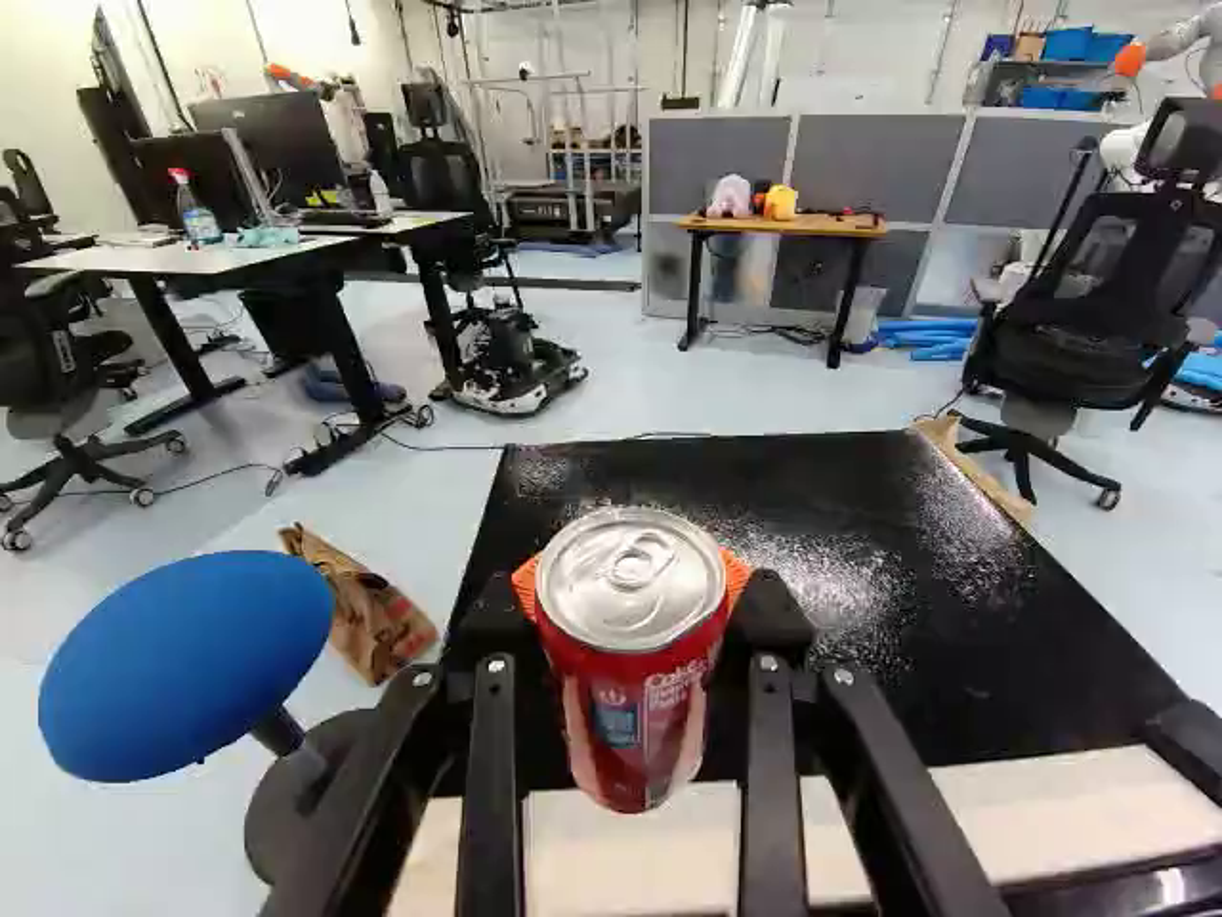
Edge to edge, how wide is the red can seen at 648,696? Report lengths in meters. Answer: 0.048 m
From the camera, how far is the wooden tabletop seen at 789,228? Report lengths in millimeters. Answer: Somewhere near 2270 mm.
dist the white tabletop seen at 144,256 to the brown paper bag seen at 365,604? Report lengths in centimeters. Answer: approx 162.0 cm
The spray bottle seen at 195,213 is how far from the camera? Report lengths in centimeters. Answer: The spray bottle seen at 195,213 sits about 149.9 cm away.
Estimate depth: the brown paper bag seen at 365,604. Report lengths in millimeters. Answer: Its depth is about 983 mm.
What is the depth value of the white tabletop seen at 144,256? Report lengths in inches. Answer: Depth: 59.9 in.
